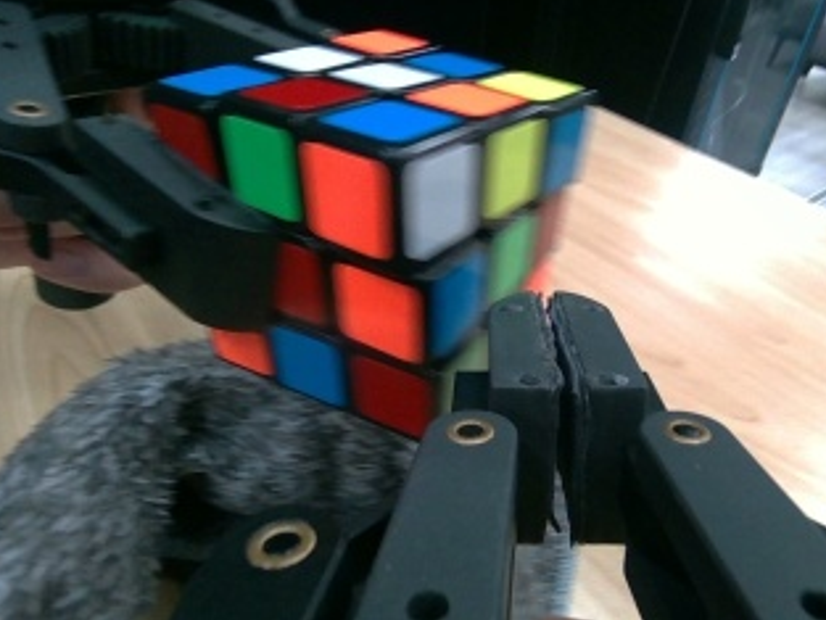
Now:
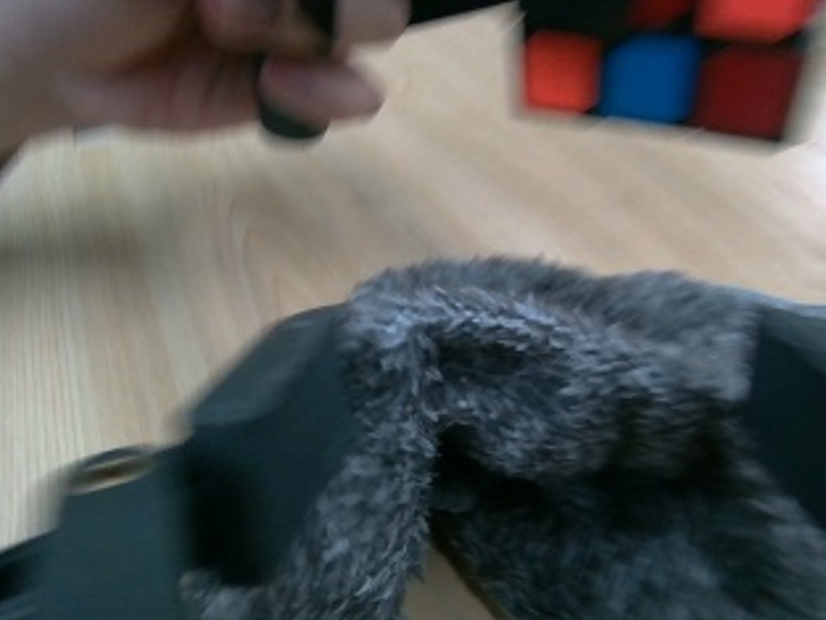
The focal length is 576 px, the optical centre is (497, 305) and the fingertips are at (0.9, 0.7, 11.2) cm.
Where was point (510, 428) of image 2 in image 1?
[237, 470]
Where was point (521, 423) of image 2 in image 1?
[245, 465]
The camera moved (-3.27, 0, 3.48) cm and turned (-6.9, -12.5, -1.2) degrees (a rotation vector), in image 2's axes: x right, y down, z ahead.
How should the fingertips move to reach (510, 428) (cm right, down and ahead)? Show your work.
Match in image 1: (237, 470)
Lens distortion: small
Without the rotation = (237, 470) rotated by (6.9, 12.5, 1.2) degrees = (379, 385)
Shift in x = 379 - 510 = -131 px
Pixels from centre = 379 - 497 = -118 px
Depth = (focal length * move right - pixels from centre * move ahead) / shift = (576 * (-3.27) - (-118) * 3.48) / (-131) = (-1883.52 - (-410.64)) / (-131) = -1472.88 / (-131) = 11.2 cm
Right of the camera = (x - centre x) * depth / focal length = (510 - 497) * 11.2 / 576 = 0.3 cm
Down from the camera = (y - centre y) * depth / focal length = (428 - 305) * 11.2 / 576 = 2.4 cm
From the fingertips = (right, down, depth) - fingertips = (0.3, 2.4, 11.2) - (0.9, 0.7, 11.2) = (-0.6, 1.7, 0.0) cm
Between the fingers? maybe
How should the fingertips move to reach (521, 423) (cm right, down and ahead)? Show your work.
Match in image 1: (245, 465)
Lens distortion: small
Without the rotation = (245, 465) rotated by (6.9, 12.5, 1.2) degrees = (386, 381)
Shift in x = 386 - 521 = -135 px
Pixels from centre = 386 - 497 = -111 px
Depth = (focal length * move right - pixels from centre * move ahead) / shift = (576 * (-3.27) - (-111) * 3.48) / (-135) = (-1883.52 - (-386.28)) / (-135) = -1497.24 / (-135) = 11.1 cm
Right of the camera = (x - centre x) * depth / focal length = (521 - 497) * 11.1 / 576 = 0.5 cm
Down from the camera = (y - centre y) * depth / focal length = (423 - 305) * 11.1 / 576 = 2.3 cm
From the fingertips = (right, down, depth) - fingertips = (0.5, 2.3, 11.1) - (0.9, 0.7, 11.2) = (-0.4, 1.6, -0.1) cm
Between the fingers? maybe
